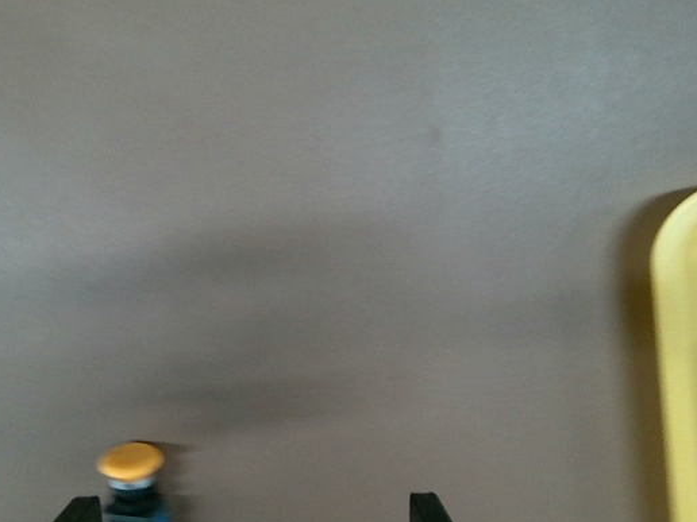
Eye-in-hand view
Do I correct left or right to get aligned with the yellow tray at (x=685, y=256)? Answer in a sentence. The side of the gripper that the yellow tray at (x=685, y=256) is on is the right.
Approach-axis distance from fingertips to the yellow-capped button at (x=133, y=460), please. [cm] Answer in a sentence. The forward distance from the fingertips along the approach axis to the yellow-capped button at (x=133, y=460) is 17.8 centimetres.
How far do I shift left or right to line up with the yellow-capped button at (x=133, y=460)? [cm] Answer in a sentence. Laterally, the yellow-capped button at (x=133, y=460) lies away from the gripper tips by 9.2 centimetres to the left.
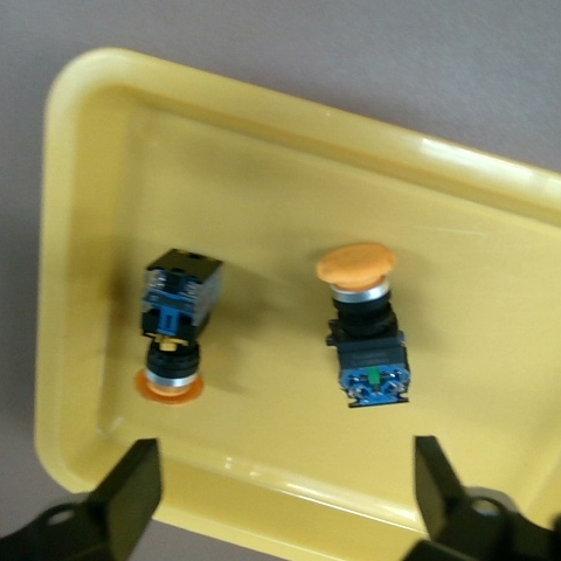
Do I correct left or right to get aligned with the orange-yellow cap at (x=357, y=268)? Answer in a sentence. The side of the gripper that the orange-yellow cap at (x=357, y=268) is on is the right.
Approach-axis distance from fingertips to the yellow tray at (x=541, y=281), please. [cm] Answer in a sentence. The forward distance from the fingertips along the approach axis to the yellow tray at (x=541, y=281) is 7.0 centimetres.
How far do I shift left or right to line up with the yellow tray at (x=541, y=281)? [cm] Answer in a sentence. Laterally, the yellow tray at (x=541, y=281) lies away from the gripper tips by 12.6 centimetres to the right.
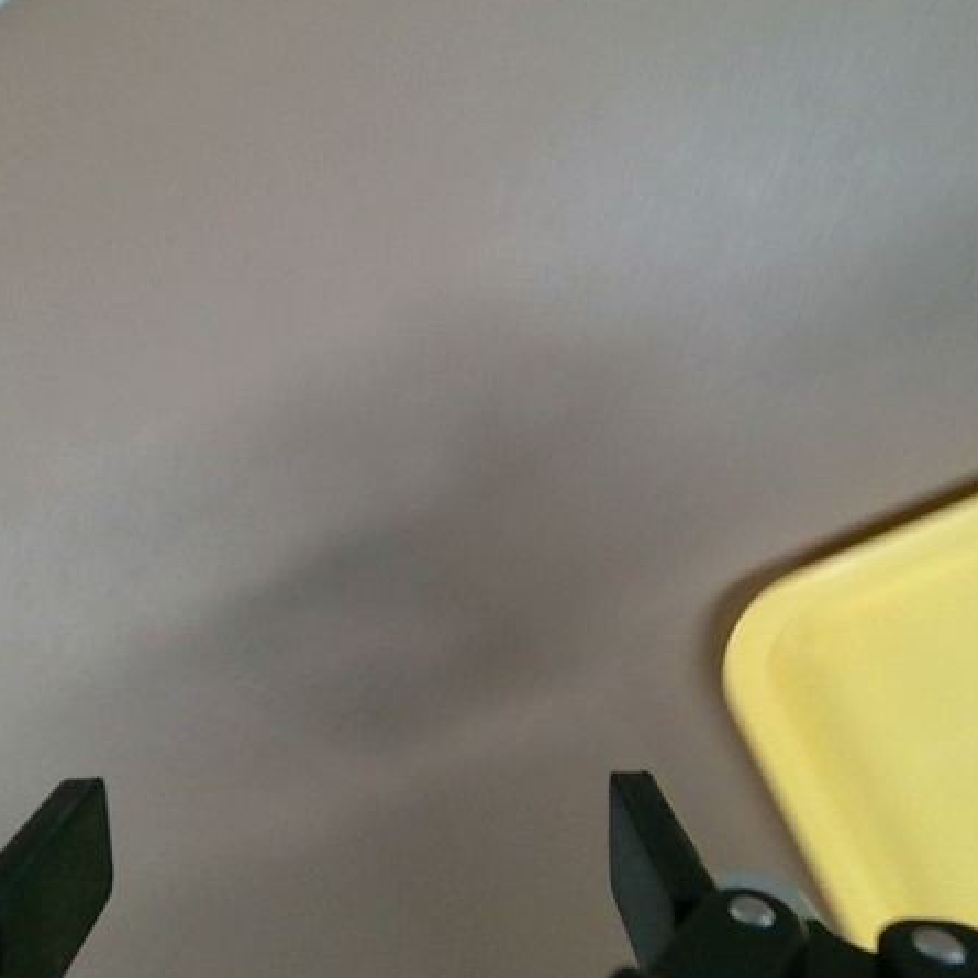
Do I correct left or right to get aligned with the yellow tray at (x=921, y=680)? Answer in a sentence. The side of the gripper that the yellow tray at (x=921, y=680) is on is the right.
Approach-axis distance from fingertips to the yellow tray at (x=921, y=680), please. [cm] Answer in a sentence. The forward distance from the fingertips along the approach axis to the yellow tray at (x=921, y=680) is 14.8 centimetres.
